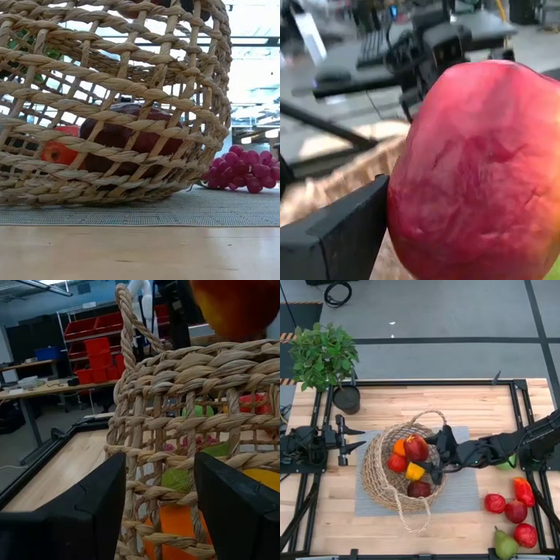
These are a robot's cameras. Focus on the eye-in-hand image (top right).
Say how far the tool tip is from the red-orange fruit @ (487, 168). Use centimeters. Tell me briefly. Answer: Around 3.4 cm, I'd say.
